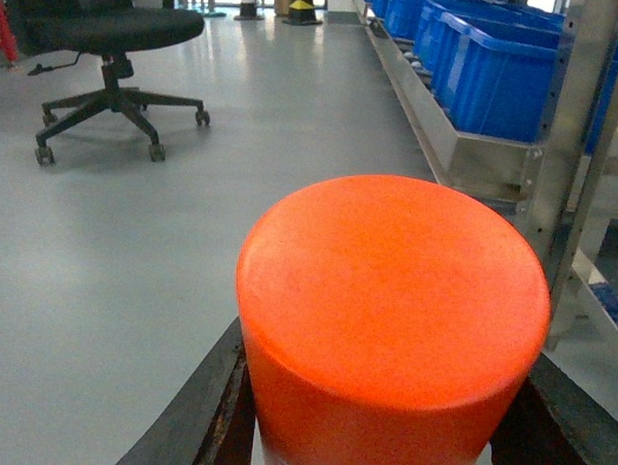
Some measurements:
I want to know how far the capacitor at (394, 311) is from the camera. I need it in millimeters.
61 mm.
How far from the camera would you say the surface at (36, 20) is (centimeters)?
141.7 cm.
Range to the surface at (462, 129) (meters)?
0.825 m.
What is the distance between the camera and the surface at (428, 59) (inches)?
48.1 in.
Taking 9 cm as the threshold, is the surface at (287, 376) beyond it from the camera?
Nope.
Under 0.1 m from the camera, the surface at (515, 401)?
Yep.
